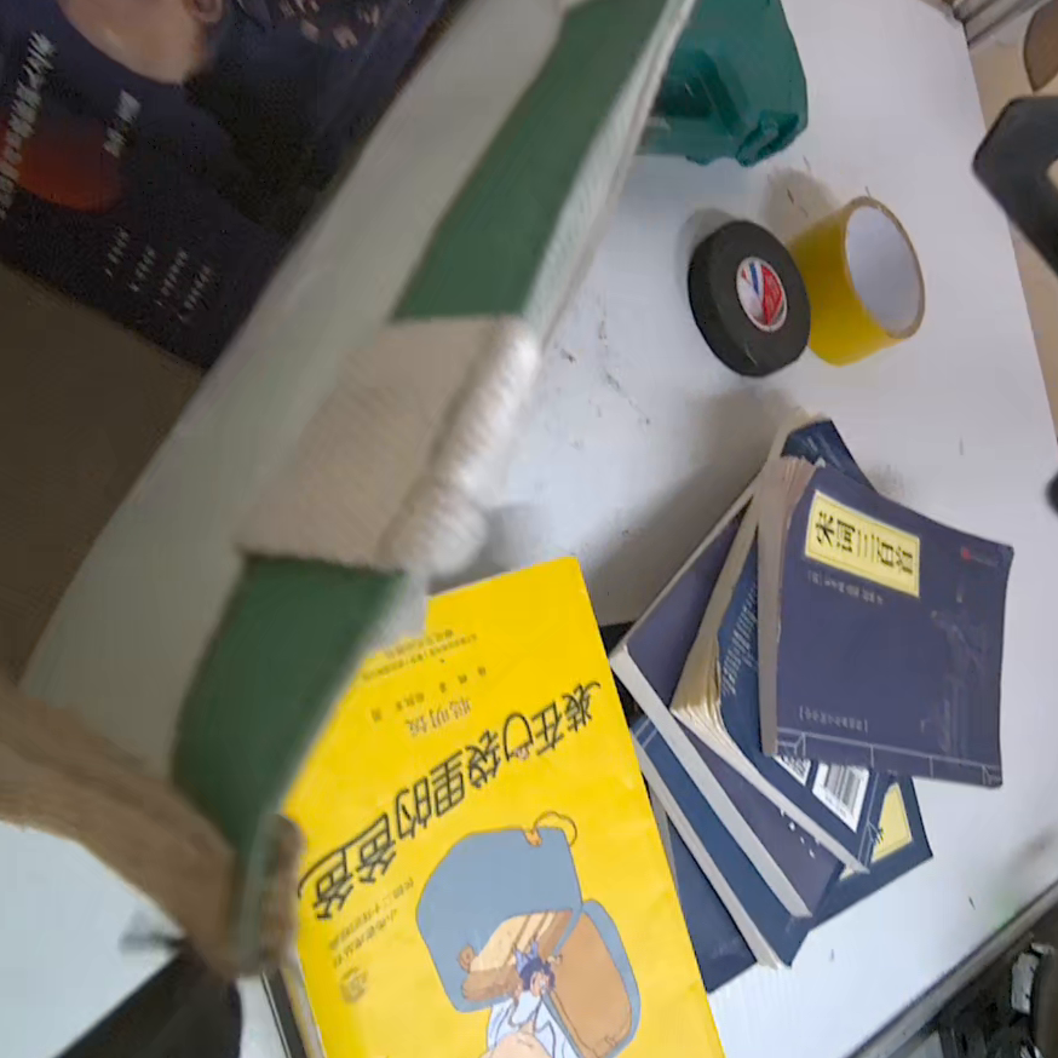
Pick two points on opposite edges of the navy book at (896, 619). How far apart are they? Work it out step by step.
Real size ≈ 13.1 cm
Edge pixels: (881, 773), (907, 508)
Size in pixels = √((907 − 881)² + (773 − 508)²) = 266 px
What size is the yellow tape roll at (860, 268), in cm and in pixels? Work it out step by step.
Real size ≈ 8.3 cm
Edge pixels: (825, 219), (884, 347)
Size in pixels = √((884 − 825)² + (347 − 219)²) = 141 px
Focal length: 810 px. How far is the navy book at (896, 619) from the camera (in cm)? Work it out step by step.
Depth = focal length × real size ÷ size in pixels = 810 × 13.1 ÷ 266 = 39.9 cm
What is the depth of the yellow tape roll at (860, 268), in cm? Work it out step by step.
Depth = focal length × real size ÷ size in pixels = 810 × 8.3 ÷ 141 = 47.7 cm
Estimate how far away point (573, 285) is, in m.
0.098
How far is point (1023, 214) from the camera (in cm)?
18.5
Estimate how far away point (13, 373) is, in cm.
26.7
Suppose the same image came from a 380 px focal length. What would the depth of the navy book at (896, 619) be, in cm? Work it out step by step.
Depth = focal length × real size ÷ size in pixels = 380 × 13.1 ÷ 266 = 18.7 cm
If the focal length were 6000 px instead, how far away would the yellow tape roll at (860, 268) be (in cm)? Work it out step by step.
Depth = focal length × real size ÷ size in pixels = 6000 × 8.3 ÷ 141 = 353.2 cm
